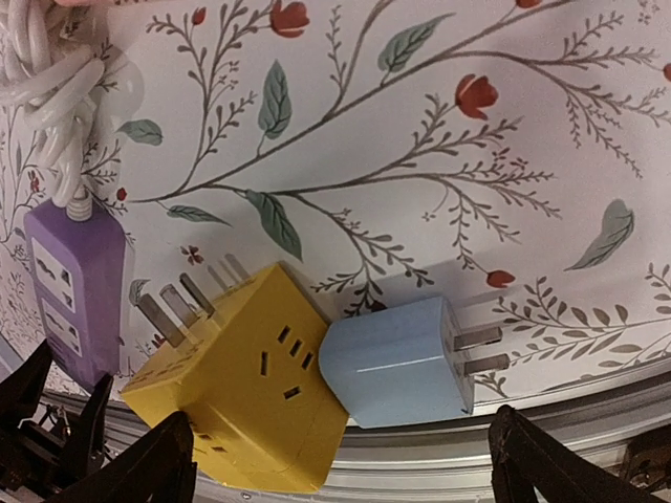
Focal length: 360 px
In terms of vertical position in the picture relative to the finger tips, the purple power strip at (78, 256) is further up.
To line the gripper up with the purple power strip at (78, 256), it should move 11.5cm left and 3.0cm up.
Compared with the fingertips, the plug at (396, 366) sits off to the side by 1.6cm right.
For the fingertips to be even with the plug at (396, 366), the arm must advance 1.4cm.
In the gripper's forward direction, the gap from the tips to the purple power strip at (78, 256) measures 5.4cm.
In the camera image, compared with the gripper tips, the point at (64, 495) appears lower.
